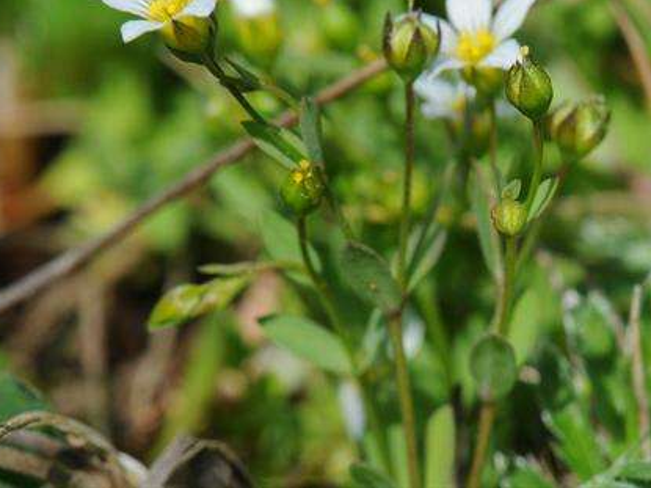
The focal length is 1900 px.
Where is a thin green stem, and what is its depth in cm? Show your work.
Location: (344, 339)
Edge pixels: (297, 220), (388, 465)
Span in pixels = √((388 − 297)² + (465 − 220)²) = 261 px
Real span ≈ 1.6 cm
Distance from the camera = focal length × real span ÷ span in pixels = 1900 × 1.6 ÷ 261 = 11.6 cm
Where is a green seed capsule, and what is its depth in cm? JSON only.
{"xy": [529, 88], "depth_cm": 10.3}
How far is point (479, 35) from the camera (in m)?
0.117
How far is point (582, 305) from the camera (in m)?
0.121
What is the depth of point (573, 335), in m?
0.120
